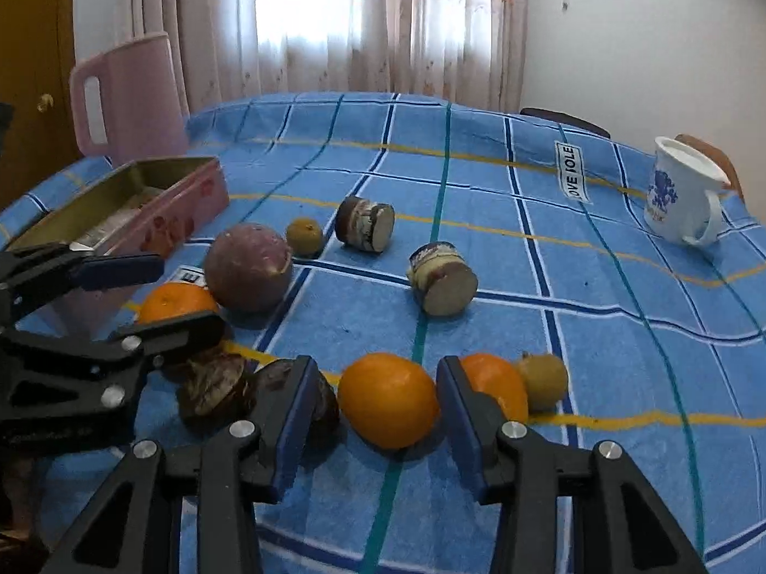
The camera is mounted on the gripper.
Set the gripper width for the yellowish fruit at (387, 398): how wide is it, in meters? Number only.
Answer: 0.033
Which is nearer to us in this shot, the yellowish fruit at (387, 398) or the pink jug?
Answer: yellowish fruit
